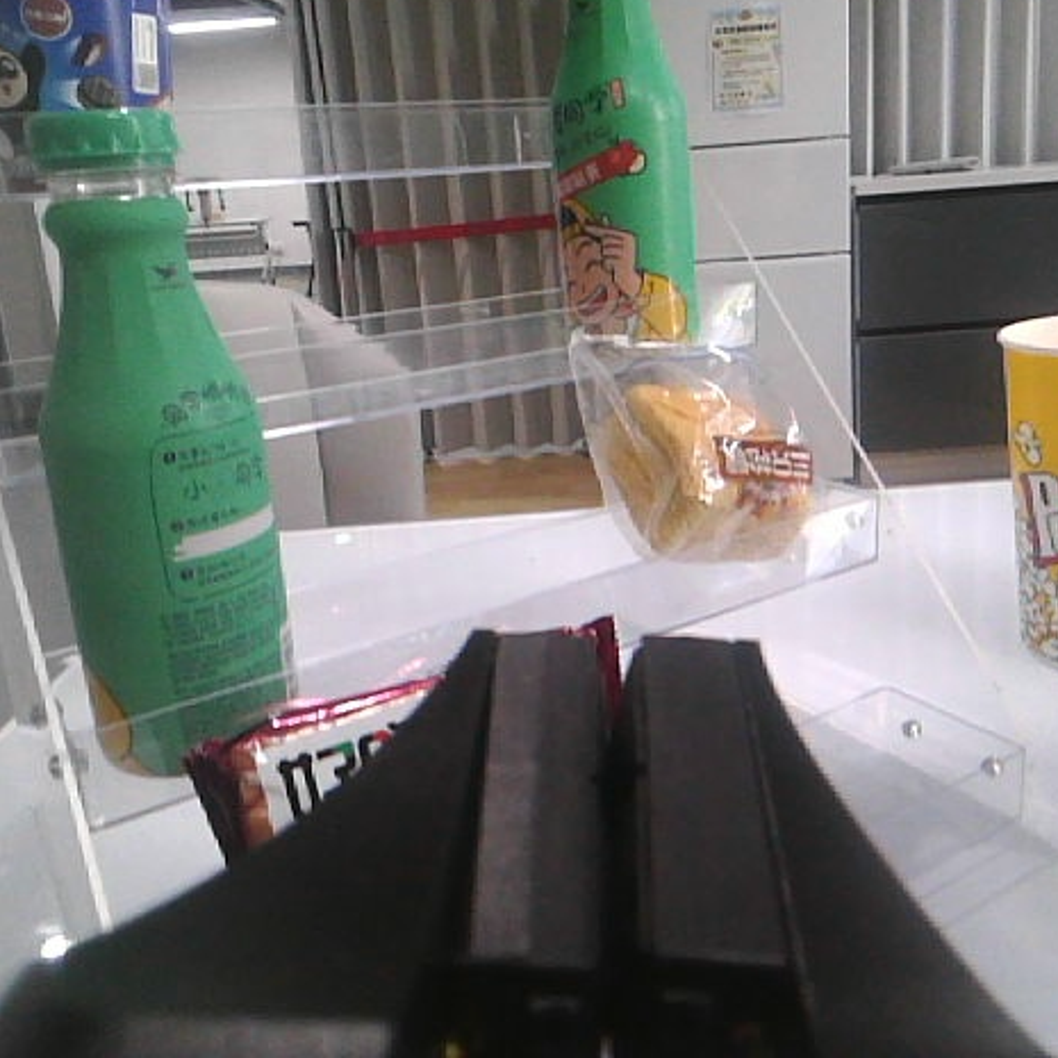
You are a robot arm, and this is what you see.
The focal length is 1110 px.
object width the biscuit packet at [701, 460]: 0.097 m.
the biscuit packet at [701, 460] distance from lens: 0.457 m.
